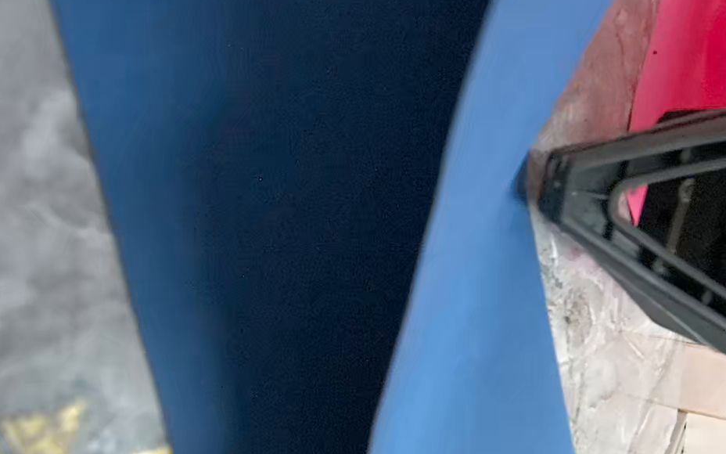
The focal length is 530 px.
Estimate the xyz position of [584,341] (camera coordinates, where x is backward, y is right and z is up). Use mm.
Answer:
(-207, 89, -44)

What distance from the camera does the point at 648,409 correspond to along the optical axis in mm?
359

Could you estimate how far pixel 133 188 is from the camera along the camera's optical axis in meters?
0.057

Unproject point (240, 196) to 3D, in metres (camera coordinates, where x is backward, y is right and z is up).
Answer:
(-0.066, -0.015, 0.003)

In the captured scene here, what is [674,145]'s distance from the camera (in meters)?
0.127

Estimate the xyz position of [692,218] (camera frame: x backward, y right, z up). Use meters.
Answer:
(-0.142, 0.089, 0.001)

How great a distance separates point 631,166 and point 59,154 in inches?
4.83

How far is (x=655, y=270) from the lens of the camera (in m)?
0.136

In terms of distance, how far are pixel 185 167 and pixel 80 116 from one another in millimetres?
11

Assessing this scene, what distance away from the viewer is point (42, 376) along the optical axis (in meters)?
0.052

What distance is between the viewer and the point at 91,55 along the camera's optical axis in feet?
0.174

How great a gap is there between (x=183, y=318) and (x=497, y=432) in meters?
0.101

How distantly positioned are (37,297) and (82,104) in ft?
0.060

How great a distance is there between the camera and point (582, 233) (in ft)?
0.422

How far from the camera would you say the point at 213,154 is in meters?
0.063

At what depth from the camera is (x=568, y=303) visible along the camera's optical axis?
18.4cm
